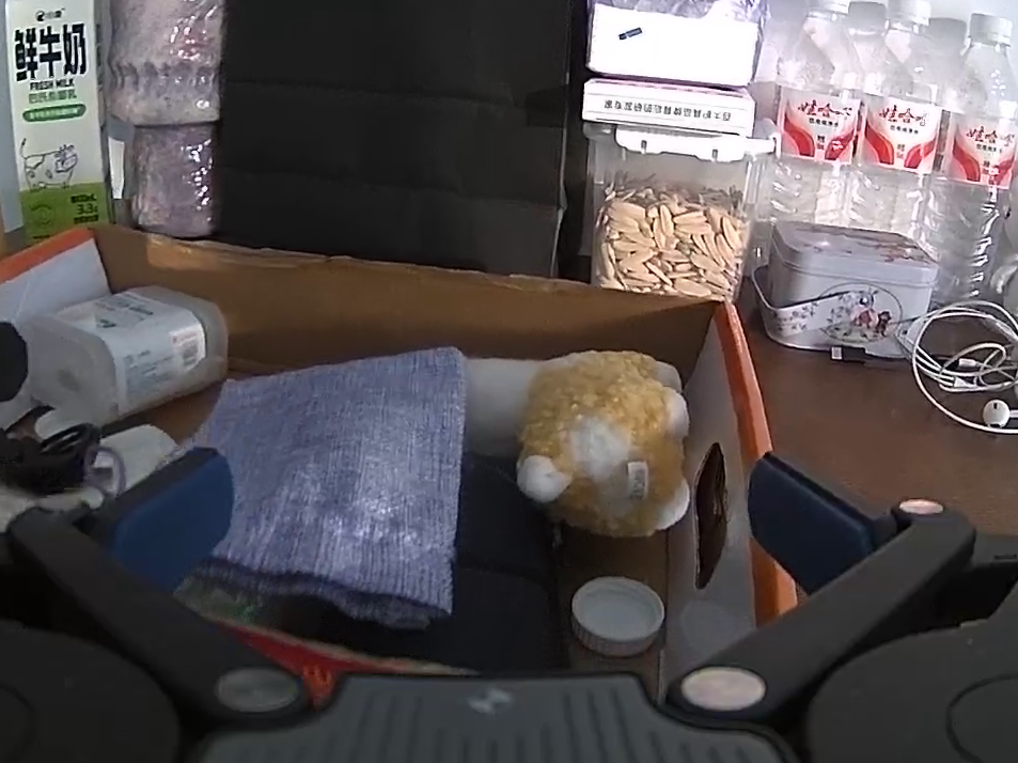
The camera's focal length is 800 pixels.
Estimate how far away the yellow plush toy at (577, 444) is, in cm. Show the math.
Physical size: about 5.2 cm
Opposite edges: (520, 444), (683, 444)
Size in pixels = 683 - 520 = 163 px
Depth = focal length * physical size / size in pixels = 800 * 5.2 / 163 = 25.5 cm
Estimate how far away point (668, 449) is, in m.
0.244
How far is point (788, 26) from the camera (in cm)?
52.0
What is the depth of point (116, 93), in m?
0.556
